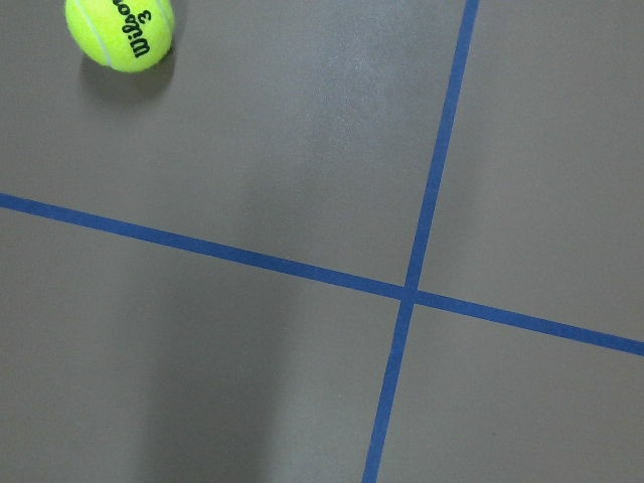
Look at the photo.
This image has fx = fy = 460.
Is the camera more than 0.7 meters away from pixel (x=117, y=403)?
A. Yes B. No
B.
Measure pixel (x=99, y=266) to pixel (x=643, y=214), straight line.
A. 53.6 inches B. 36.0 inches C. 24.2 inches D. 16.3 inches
D.
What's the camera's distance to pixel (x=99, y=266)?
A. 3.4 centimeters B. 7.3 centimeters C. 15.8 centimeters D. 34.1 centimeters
D.
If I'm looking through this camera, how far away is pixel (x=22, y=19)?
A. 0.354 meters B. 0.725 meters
A.
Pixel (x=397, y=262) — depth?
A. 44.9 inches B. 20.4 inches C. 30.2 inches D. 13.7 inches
D.
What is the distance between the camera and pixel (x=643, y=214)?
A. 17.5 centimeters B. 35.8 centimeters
B.
